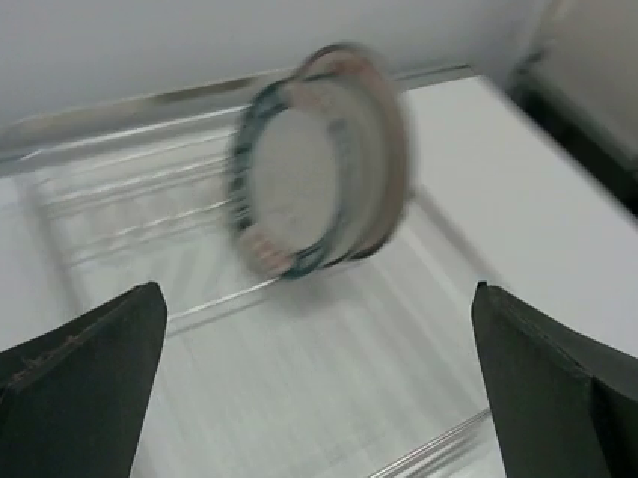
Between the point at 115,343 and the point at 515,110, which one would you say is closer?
the point at 115,343

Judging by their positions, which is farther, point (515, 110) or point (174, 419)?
point (515, 110)

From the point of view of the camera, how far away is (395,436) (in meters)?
0.490

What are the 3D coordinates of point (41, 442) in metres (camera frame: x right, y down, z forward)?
(-0.042, 0.031, 0.092)

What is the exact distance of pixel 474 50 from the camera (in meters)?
0.971

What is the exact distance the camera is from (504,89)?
1.100 metres

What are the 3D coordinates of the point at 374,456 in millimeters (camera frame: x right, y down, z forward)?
(45, 175, 477)

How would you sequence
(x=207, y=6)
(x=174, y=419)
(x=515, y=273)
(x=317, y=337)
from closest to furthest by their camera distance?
(x=174, y=419)
(x=317, y=337)
(x=515, y=273)
(x=207, y=6)

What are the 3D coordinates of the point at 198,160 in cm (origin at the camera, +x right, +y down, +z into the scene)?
(-13.4, -8.8, 66.4)

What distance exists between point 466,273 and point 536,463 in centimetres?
52.7

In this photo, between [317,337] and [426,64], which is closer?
[317,337]

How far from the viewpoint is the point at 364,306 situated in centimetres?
57.0

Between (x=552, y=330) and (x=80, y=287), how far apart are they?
19.71 inches

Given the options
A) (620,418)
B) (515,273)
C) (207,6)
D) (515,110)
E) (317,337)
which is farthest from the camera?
(515,110)

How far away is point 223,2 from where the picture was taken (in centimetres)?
68.0

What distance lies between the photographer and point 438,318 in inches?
22.61

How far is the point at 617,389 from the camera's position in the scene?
0.078 metres

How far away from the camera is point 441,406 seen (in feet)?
1.687

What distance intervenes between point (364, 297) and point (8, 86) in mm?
433

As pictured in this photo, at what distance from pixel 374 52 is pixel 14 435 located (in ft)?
2.752

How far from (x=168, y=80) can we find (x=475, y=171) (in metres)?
0.395

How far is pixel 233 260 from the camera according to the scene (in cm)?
58.3

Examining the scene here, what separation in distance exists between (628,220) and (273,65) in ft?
1.627
